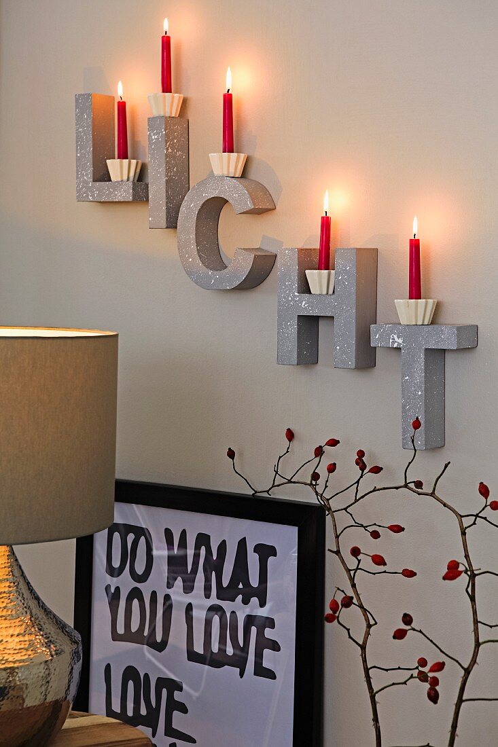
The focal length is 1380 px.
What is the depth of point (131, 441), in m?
2.054
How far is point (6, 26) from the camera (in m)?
2.153
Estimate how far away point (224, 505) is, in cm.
192.4
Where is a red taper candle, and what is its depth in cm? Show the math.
Pixel: (228, 117)
Edge pixels: (227, 152), (229, 67)
Size in the image = √((229 − 227)² + (152 − 67)²) = 85 px
Real size ≈ 11.5 cm
Depth = focal length × real size ÷ size in the image = 1380 × 11.5 ÷ 85 = 186.7 cm
